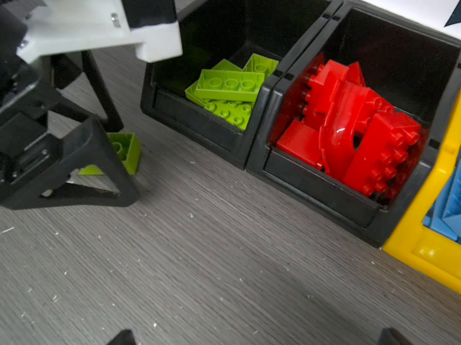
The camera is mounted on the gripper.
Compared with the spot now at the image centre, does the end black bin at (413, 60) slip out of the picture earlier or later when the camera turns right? Later.
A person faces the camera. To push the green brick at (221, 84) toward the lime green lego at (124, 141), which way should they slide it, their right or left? Right.
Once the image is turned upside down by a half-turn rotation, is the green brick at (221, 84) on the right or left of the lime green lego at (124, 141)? Left.
